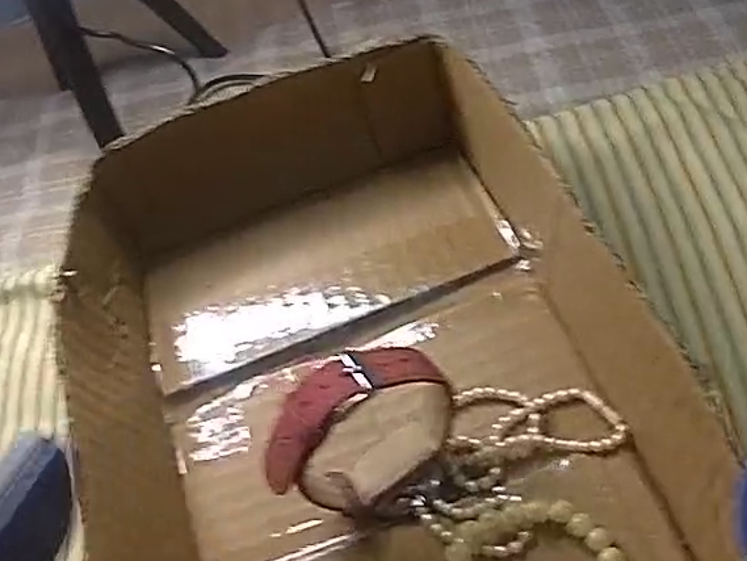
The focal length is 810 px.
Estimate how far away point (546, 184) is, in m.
0.275
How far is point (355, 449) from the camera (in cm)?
27.9
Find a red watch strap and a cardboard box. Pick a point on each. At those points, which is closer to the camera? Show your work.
Red watch strap: at (340, 380), depth ≈ 23.5 cm
Cardboard box: at (362, 201), depth ≈ 35.6 cm
Compare the depths: 23.5 < 35.6
Closer to the camera: red watch strap
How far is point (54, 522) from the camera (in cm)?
9.8
